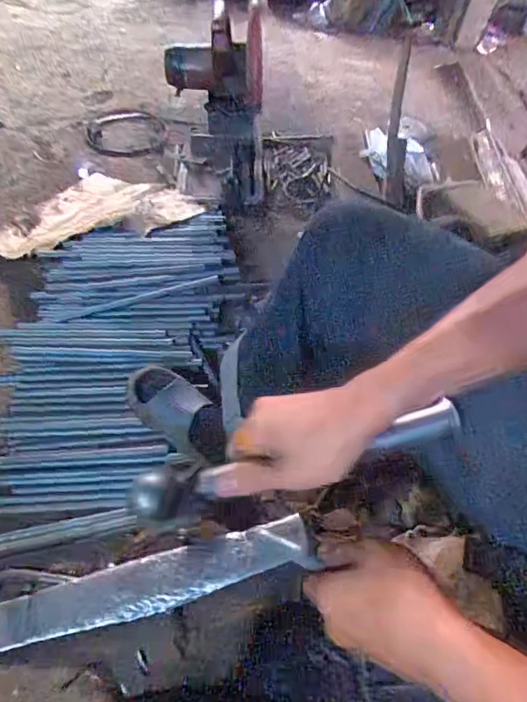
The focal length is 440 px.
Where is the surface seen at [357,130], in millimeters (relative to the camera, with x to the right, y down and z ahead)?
(353, -834, 1656)

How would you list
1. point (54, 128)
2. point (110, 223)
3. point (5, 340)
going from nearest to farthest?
point (5, 340) < point (110, 223) < point (54, 128)

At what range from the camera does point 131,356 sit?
0.846m

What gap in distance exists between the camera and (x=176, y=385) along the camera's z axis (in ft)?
2.543

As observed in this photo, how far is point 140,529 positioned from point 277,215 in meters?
0.907

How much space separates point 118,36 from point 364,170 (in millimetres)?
1531

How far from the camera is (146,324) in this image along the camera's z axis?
88.7 centimetres

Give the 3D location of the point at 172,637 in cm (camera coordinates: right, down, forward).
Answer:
(-10.1, 31.8, 48.8)

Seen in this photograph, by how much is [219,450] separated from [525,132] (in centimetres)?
203.2

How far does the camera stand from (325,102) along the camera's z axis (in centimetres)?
166.7

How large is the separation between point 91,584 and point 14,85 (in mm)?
2097

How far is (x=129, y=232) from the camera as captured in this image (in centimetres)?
104.1

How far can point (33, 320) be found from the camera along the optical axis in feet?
2.902

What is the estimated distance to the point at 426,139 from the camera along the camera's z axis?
159.2cm

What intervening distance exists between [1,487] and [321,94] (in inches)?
66.09

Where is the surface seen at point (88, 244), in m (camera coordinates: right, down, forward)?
(-0.402, -0.246, 1.009)

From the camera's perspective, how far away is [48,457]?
0.781m

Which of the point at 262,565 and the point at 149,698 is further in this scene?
the point at 149,698

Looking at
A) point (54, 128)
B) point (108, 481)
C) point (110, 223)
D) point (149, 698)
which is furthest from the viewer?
point (54, 128)

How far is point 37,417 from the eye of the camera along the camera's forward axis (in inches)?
31.88

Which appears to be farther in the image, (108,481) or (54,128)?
(54,128)

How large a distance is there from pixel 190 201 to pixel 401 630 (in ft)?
3.720

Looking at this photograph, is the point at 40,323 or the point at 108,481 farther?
the point at 40,323
